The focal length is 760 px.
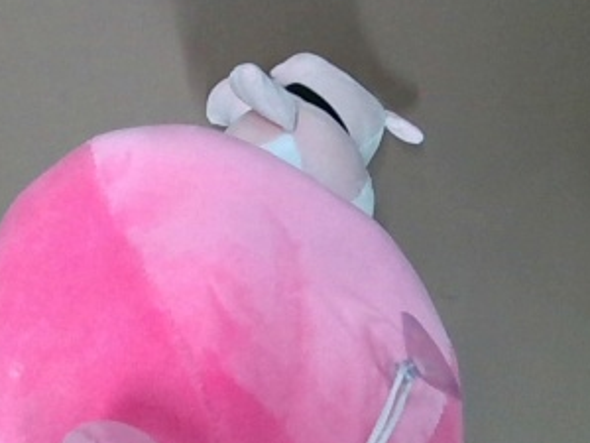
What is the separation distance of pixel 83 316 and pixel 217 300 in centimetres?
3.2

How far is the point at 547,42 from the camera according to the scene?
56.2 cm

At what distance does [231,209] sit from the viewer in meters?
0.19

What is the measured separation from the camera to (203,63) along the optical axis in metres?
0.53

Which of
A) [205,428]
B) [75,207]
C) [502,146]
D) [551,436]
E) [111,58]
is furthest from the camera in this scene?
[551,436]

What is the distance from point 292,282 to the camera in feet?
0.61

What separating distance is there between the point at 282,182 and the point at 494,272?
1.477ft

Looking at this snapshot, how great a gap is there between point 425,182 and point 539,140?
3.37 inches

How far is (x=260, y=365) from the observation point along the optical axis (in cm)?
17.4

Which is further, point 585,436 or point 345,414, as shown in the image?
point 585,436

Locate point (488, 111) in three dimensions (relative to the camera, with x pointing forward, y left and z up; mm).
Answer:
(574, -136, 78)

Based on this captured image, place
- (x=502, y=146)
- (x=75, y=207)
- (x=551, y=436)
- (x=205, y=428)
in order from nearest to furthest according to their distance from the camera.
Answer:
(x=205, y=428)
(x=75, y=207)
(x=502, y=146)
(x=551, y=436)

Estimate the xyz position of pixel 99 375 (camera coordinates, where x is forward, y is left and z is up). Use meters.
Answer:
(0.168, 0.044, -0.035)

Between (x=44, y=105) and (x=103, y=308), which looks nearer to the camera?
(x=103, y=308)

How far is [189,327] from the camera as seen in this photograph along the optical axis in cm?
17.1

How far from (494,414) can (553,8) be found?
331mm

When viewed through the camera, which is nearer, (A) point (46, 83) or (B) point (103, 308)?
(B) point (103, 308)

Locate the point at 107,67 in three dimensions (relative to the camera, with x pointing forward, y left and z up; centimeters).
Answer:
(52.6, 13.2, 10.8)

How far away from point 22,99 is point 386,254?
39.8cm

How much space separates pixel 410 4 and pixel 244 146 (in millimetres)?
361

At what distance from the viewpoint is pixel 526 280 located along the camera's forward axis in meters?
0.63

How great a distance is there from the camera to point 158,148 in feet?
0.66

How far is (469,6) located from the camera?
0.55 metres
